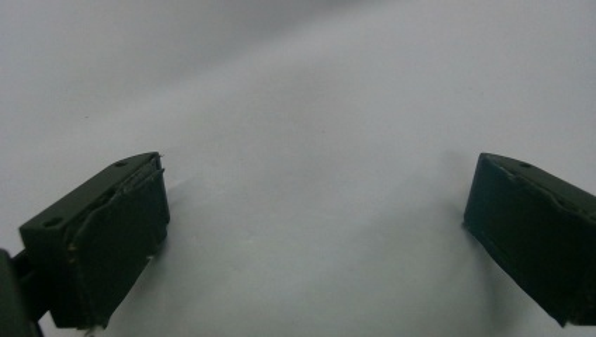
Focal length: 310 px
- estimated 3D distance, point [408, 101] to point [124, 211] (mm): 100
- point [449, 61] / point [519, 132] distance (mm): 39
- farther from viewpoint point [124, 211] vs point [339, 87]: point [339, 87]
- point [142, 84] to point [249, 104] straight line (mm): 44
- point [449, 61] distance to camera (mm): 123
- measured depth of point [408, 101] (mm): 116
